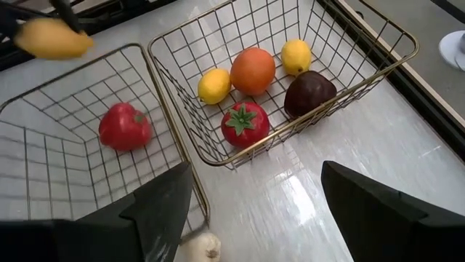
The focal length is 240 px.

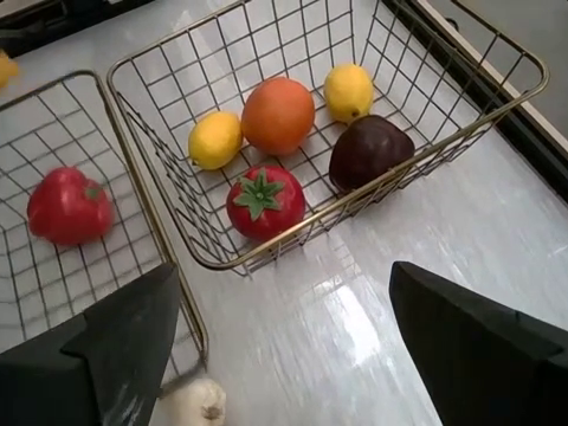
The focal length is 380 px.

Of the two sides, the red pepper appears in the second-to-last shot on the left.
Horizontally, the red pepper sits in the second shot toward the left.
